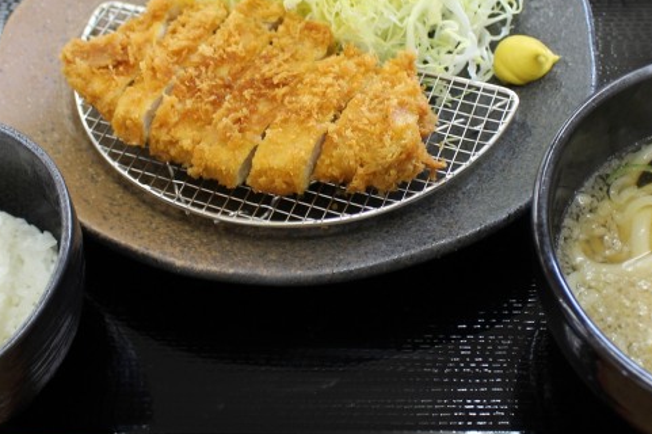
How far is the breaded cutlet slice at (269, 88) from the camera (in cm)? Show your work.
Opposite edges: (312, 20), (204, 178)
Real size: about 8.5 cm
Size in pixels = sqrt((312 - 204)^2 + (178 - 20)^2) = 191 px
Focal length: about 1130 px
Depth = focal length * real size / size in pixels = 1130 * 8.5 / 191 = 50.3 cm
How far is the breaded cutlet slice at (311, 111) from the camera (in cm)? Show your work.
Opposite edges: (350, 45), (266, 193)
Real size: about 7.4 cm
Size in pixels = sqrt((350 - 266)^2 + (193 - 45)^2) = 170 px
Depth = focal length * real size / size in pixels = 1130 * 7.4 / 170 = 49.2 cm
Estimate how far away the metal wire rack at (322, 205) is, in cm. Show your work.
Opposite edges: (82, 29), (510, 124)
Real size: about 19.4 cm
Size in pixels = sqrt((510 - 82)^2 + (124 - 29)^2) = 438 px
Depth = focal length * real size / size in pixels = 1130 * 19.4 / 438 = 50.1 cm
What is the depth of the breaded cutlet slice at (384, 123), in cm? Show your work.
Opposite edges: (389, 59), (389, 192)
Real size: about 5.7 cm
Size in pixels = 192 - 59 = 133 px
Depth = focal length * real size / size in pixels = 1130 * 5.7 / 133 = 48.4 cm
